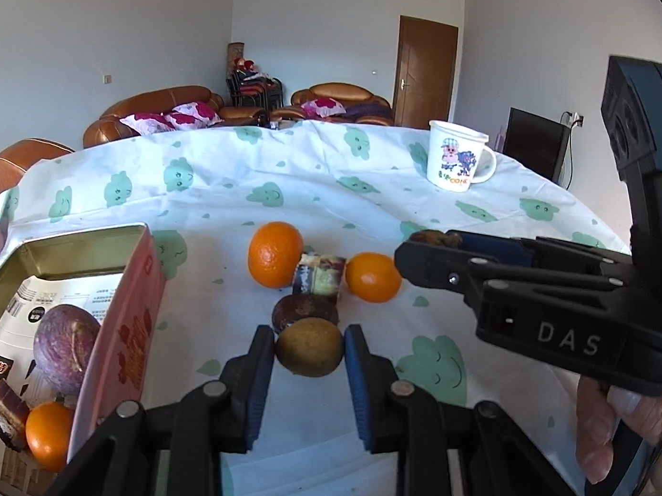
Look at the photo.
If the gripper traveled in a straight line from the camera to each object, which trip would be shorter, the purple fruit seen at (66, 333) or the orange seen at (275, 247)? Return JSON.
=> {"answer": "the purple fruit"}
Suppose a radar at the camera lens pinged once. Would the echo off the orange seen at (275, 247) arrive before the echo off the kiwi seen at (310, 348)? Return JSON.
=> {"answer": "no"}
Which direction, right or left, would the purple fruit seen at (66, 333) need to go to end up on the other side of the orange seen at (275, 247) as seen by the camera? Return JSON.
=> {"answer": "right"}
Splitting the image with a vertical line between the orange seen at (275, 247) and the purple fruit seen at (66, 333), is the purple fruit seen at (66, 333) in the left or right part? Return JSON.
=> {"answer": "left"}
